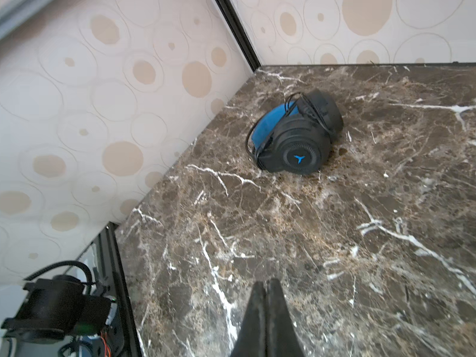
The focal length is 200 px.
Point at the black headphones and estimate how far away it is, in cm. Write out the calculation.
Pixel: (294, 142)
Endpoints: (259, 167), (337, 106)
Size in pixels = sqrt((337 - 259)^2 + (167 - 106)^2) = 99 px
Actual size: about 17.3 cm
Distance = focal length * actual size / size in pixels = 200 * 17.3 / 99 = 34.9 cm
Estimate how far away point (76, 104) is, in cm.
51.3
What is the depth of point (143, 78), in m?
0.587
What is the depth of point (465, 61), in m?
0.371
